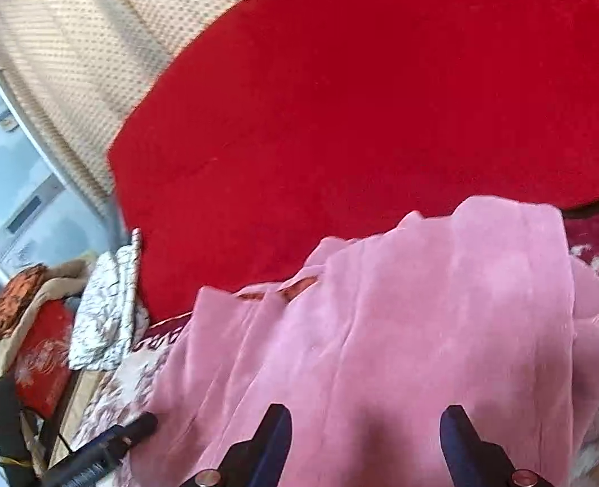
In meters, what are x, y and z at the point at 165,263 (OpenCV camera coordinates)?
(-0.292, 0.031, 0.714)

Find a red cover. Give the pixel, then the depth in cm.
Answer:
(442, 91), 33.8 cm

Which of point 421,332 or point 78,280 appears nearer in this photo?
point 421,332

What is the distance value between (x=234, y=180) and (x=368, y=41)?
0.968 feet

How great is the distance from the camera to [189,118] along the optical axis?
2.046 feet

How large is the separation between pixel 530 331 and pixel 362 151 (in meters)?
0.318

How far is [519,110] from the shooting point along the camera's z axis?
283mm

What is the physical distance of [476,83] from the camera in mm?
310

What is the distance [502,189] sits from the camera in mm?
304

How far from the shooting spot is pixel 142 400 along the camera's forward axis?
46.2cm

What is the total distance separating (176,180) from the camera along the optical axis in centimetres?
66.5

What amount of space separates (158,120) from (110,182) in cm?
65.5

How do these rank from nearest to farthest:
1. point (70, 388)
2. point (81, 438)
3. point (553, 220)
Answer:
point (553, 220)
point (81, 438)
point (70, 388)

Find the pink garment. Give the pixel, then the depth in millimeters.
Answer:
(386, 328), 194 millimeters

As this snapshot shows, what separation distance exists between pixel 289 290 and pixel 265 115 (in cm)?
29.0

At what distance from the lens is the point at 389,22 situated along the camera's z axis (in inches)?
14.44

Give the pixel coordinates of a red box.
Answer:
(41, 367)

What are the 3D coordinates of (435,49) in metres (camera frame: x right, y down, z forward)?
(0.140, -0.236, 0.337)

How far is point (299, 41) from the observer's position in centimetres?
45.4

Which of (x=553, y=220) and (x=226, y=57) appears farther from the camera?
(x=226, y=57)
